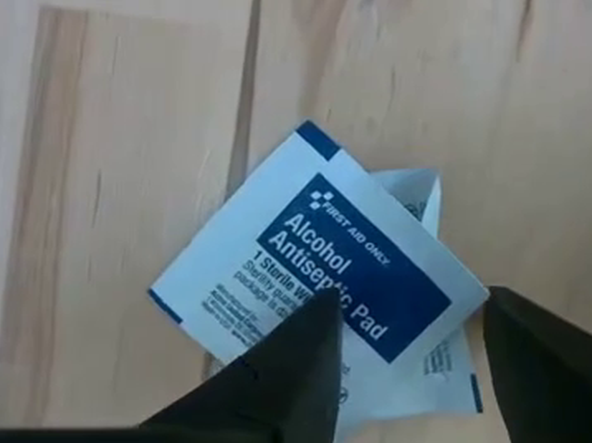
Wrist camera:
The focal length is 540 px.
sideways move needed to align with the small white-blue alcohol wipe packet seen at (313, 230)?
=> 0.9 inches left.
